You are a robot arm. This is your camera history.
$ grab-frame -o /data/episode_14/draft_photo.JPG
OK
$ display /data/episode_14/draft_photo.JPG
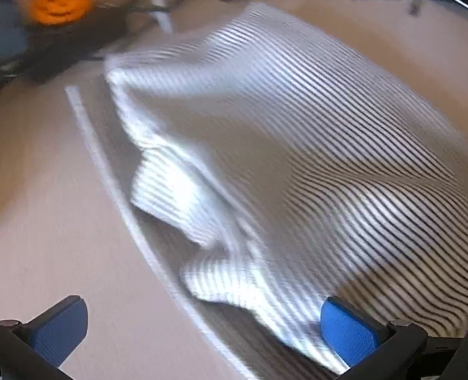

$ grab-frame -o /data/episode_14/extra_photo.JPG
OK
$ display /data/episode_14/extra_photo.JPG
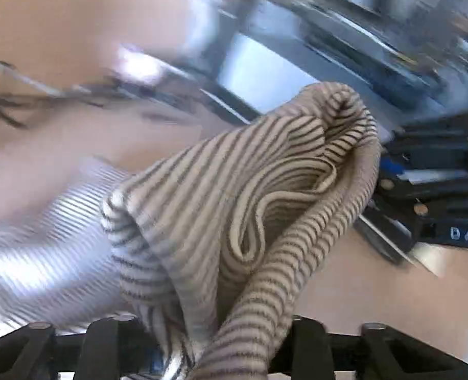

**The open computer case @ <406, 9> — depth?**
37.4 centimetres

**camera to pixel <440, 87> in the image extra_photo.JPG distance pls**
42.5 centimetres

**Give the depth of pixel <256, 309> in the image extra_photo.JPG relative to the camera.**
9.3 centimetres

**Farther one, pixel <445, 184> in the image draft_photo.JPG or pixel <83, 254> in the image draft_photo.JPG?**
Pixel <83, 254> in the image draft_photo.JPG

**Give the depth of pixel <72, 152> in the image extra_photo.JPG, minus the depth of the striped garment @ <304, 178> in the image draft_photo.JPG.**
17.8 centimetres

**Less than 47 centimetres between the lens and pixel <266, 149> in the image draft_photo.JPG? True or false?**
True

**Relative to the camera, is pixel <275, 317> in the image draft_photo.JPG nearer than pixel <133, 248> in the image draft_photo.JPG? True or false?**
True

